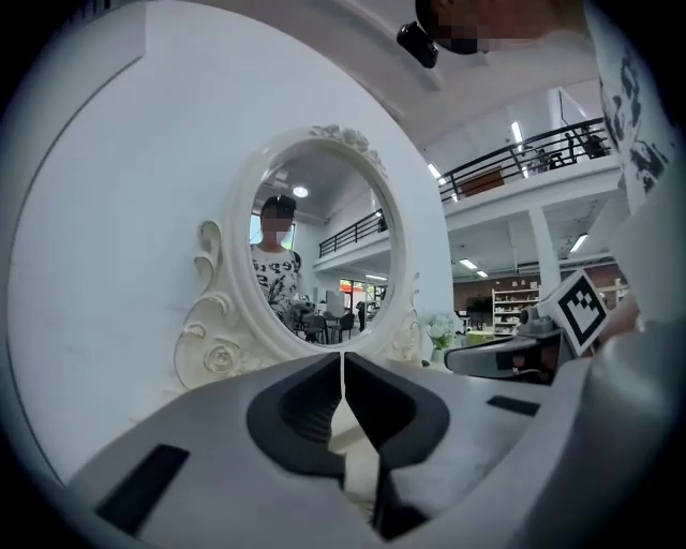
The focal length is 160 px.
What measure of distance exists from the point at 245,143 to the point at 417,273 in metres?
0.63

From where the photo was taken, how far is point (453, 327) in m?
0.47

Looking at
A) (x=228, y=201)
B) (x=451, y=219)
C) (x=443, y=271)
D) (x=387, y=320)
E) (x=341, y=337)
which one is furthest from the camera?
(x=451, y=219)

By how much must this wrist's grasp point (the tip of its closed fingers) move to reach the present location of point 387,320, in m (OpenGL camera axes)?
(0.124, -0.080, -0.343)

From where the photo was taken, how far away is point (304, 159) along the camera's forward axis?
1.257 ft

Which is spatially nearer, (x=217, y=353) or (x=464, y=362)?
(x=464, y=362)

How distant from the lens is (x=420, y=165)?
0.92 metres

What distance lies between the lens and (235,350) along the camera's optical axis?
230mm

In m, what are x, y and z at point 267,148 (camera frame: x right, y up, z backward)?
(-0.165, 0.278, -0.285)

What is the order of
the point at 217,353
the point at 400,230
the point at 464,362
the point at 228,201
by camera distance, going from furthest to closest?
the point at 400,230
the point at 228,201
the point at 217,353
the point at 464,362

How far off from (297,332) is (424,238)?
26.50 inches

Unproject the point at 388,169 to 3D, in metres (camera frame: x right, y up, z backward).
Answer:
(0.185, 0.416, -0.567)

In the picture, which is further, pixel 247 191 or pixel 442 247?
pixel 442 247

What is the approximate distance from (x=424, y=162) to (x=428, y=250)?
0.86m

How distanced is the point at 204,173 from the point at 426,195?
39.89 inches

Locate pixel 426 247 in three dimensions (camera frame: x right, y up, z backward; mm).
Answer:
(387, 126, -693)

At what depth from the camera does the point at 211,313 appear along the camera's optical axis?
21.9cm

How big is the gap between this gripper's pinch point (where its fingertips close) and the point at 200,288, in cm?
26.3

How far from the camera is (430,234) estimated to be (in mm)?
767

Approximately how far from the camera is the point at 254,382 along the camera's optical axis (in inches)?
2.51

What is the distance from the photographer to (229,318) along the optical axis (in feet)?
0.77

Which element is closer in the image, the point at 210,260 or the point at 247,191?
the point at 210,260

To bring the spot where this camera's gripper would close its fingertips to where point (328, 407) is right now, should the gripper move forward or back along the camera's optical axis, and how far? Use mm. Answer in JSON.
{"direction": "back", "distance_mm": 27}

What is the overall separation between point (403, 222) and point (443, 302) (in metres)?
0.53

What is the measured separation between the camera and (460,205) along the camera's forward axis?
2.38 m

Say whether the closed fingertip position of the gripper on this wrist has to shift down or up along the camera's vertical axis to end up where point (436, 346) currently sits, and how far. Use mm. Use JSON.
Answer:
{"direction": "down", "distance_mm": 228}

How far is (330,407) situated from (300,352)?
0.23 m
